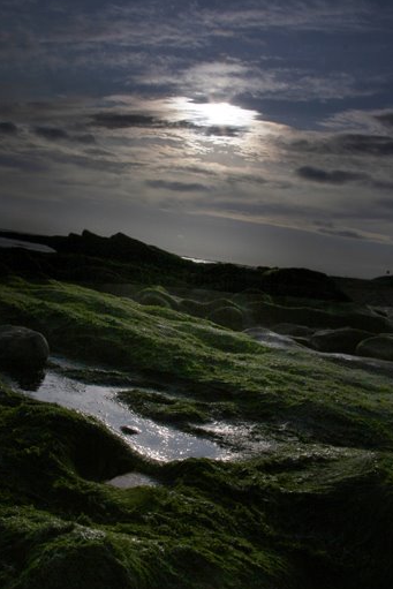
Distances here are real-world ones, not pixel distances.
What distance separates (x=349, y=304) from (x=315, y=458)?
24506mm

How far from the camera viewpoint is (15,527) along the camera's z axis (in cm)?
366

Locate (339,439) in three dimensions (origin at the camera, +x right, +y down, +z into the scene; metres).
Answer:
(1.91, 1.94, 7.68)

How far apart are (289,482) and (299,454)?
0.66 metres

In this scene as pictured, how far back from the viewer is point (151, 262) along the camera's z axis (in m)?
34.2

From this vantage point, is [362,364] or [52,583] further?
[362,364]

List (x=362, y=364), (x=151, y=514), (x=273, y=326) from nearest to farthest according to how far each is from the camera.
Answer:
(x=151, y=514)
(x=362, y=364)
(x=273, y=326)

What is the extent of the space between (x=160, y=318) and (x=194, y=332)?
36.2 inches

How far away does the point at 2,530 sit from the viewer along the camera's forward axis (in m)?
3.64

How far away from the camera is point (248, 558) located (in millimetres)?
4043

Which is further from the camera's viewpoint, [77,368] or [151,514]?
[77,368]

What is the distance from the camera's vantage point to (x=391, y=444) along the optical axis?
7.90m

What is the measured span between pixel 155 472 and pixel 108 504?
117 centimetres

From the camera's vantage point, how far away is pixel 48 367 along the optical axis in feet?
29.2

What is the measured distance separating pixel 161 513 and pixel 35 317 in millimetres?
7251

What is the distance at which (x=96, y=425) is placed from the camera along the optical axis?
5.49 m

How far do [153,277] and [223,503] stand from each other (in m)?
24.5

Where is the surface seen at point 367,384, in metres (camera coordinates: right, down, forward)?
(3.35, 1.76, 11.24)

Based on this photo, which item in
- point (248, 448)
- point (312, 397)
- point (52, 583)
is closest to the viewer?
point (52, 583)

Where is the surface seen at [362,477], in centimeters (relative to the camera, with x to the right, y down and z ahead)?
(142, 157, 494)

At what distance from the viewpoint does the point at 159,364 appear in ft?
32.0

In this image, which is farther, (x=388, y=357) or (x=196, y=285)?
(x=196, y=285)

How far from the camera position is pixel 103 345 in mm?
10250
